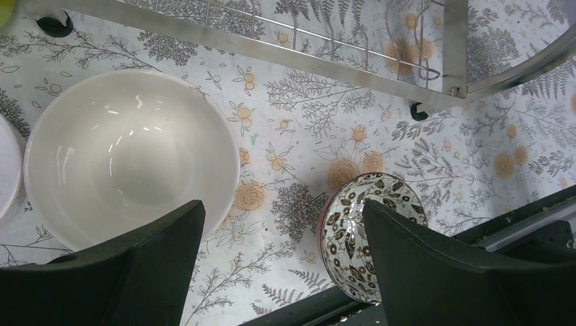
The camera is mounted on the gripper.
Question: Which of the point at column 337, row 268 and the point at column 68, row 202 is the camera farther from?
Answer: The point at column 337, row 268

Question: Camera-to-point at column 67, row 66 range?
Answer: 24.1 cm

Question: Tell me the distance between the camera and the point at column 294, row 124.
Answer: 30.6 cm

